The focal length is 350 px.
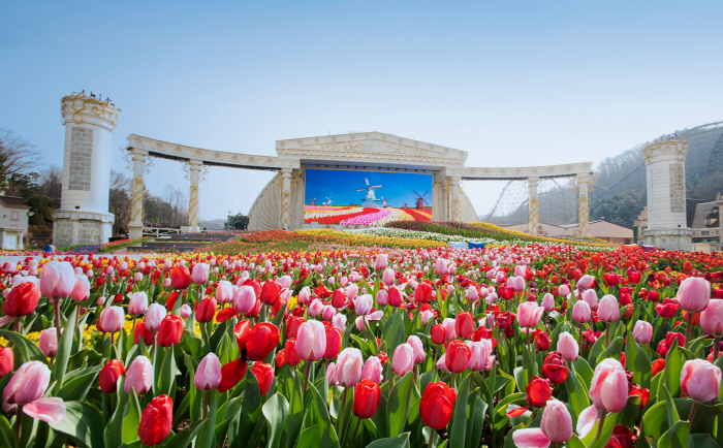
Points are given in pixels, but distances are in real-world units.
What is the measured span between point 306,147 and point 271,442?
27100mm

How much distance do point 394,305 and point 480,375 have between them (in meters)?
0.56

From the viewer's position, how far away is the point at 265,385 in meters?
0.95

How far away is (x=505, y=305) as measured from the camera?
8.02ft

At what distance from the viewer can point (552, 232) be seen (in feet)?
140

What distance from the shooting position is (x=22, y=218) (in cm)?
2653

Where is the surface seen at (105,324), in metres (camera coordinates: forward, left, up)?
(1.30, 0.96, -0.38)

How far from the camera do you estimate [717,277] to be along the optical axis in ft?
8.12

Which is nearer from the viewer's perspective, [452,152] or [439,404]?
[439,404]

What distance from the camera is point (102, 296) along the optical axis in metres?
2.46

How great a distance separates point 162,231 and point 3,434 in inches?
1256

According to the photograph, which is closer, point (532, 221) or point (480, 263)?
point (480, 263)

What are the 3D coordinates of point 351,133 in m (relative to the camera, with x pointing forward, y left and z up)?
(27.22, 0.77, 7.07)

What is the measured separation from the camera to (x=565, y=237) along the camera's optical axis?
2308 cm

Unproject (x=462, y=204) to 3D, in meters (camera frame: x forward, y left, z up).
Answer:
(33.31, -9.64, 1.83)

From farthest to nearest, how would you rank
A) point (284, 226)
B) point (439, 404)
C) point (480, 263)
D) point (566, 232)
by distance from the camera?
point (566, 232), point (284, 226), point (480, 263), point (439, 404)

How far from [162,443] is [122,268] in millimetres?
3462

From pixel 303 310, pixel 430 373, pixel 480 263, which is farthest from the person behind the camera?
pixel 480 263

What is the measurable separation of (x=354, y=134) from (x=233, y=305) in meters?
26.6

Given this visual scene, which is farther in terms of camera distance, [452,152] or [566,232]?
[566,232]

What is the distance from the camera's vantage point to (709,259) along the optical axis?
5.48 metres

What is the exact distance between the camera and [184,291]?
97.1 inches

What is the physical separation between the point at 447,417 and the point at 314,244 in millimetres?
11561
